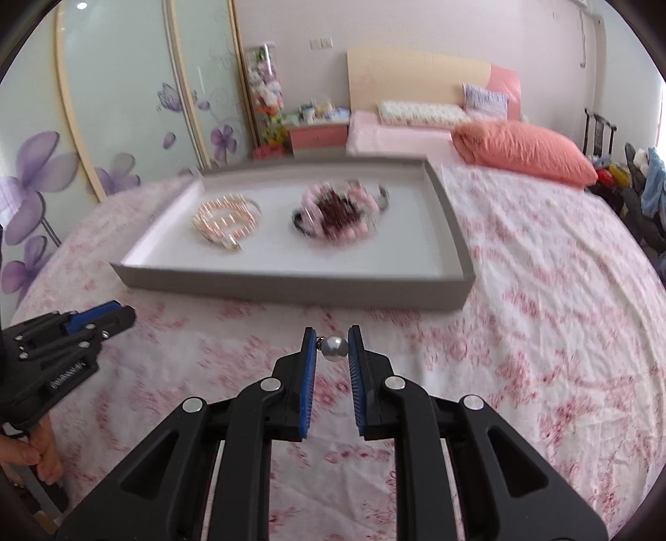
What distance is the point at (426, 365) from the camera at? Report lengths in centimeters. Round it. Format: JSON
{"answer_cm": 14}

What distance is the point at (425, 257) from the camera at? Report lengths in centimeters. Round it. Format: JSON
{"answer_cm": 20}

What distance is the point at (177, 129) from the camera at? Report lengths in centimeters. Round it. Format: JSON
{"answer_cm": 111}

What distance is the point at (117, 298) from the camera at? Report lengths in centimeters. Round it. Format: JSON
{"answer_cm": 20}

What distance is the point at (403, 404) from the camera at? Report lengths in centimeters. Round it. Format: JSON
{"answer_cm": 6}

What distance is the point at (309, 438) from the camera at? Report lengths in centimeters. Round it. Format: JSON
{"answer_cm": 12}

